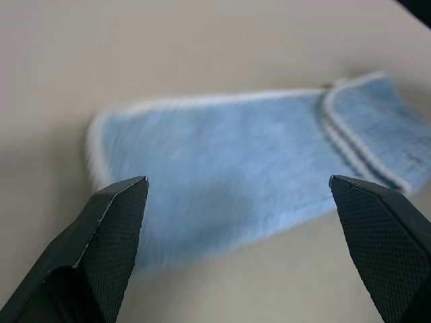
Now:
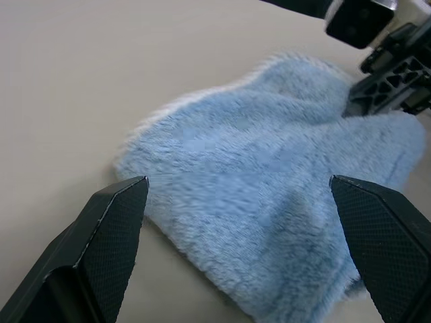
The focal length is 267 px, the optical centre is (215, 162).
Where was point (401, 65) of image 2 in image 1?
out of view
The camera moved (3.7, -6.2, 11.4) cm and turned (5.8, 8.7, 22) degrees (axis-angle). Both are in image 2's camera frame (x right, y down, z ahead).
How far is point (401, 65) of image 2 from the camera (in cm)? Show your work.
In image 1: out of view, so can't triangulate
Depth by eye ≈ 17.4 cm
